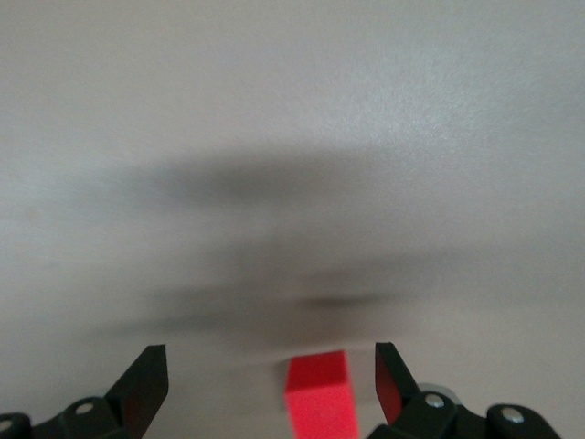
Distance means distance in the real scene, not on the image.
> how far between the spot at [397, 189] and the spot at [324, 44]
About 8.5 centimetres
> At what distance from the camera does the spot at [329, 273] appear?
About 20.8 centimetres
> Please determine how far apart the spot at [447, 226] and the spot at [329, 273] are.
About 7.1 centimetres
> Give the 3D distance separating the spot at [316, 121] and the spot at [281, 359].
About 14.6 centimetres
